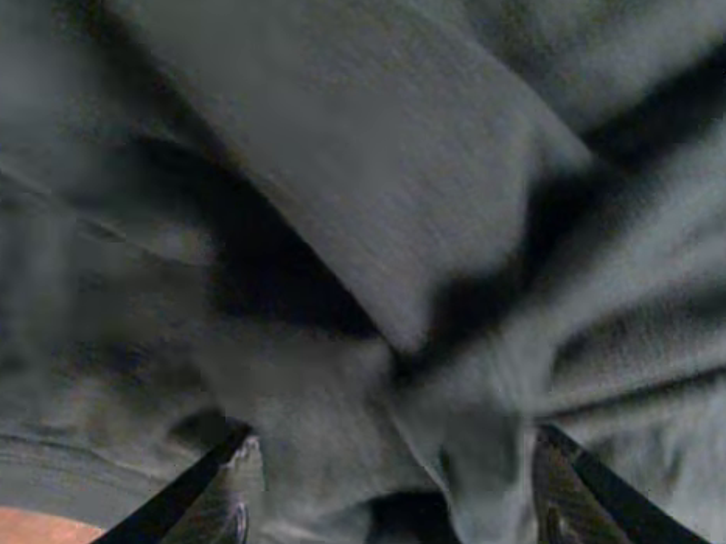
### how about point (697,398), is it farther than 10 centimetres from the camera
yes

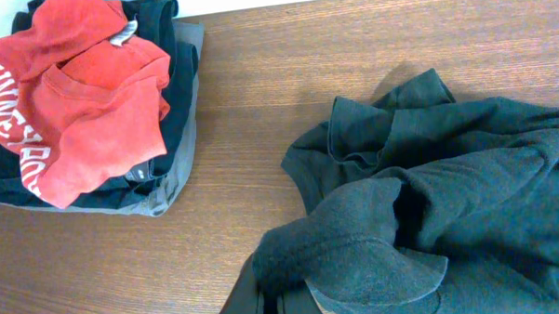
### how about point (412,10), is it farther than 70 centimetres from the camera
no

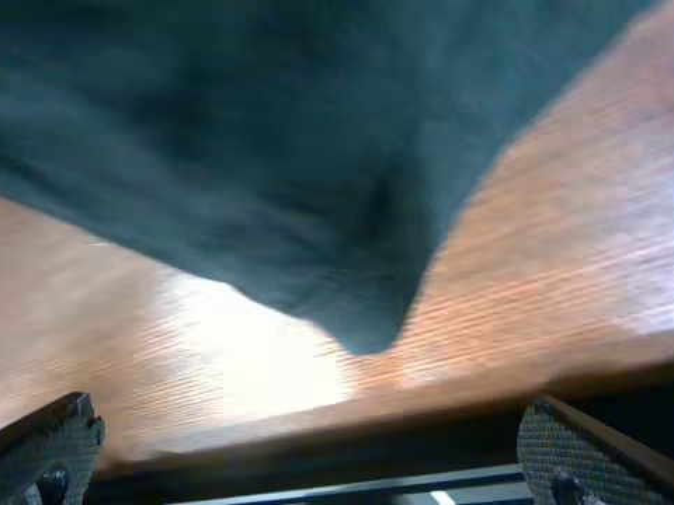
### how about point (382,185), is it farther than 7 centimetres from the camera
yes

